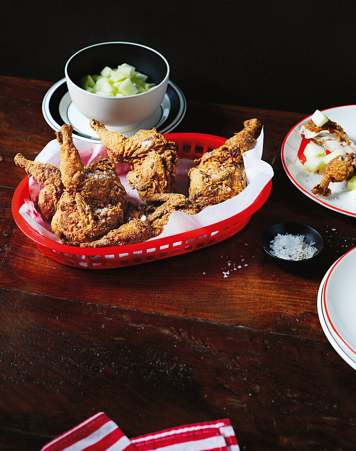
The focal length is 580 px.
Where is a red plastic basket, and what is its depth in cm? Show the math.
Pixel: (143, 248)
Endpoints: (42, 250), (269, 190)
Apparent size = sqrt((269 - 42)^2 + (250 - 190)^2) = 235 px
Physical size: about 22.1 cm
Depth = focal length * physical size / apparent size = 580 * 22.1 / 235 = 54.5 cm
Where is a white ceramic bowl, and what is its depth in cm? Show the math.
Pixel: (117, 105)
Endpoints: (65, 77), (166, 88)
Apparent size = sqrt((166 - 65)^2 + (88 - 77)^2) = 102 px
Physical size: about 11.5 cm
Depth = focal length * physical size / apparent size = 580 * 11.5 / 102 = 65.4 cm
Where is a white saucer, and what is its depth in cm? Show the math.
Pixel: (81, 126)
Endpoints: (42, 112), (184, 113)
Apparent size = sqrt((184 - 42)^2 + (113 - 112)^2) = 142 px
Physical size: about 16.9 cm
Depth = focal length * physical size / apparent size = 580 * 16.9 / 142 = 69.0 cm
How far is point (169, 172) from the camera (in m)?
0.587
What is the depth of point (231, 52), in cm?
78.8
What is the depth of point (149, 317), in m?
0.534
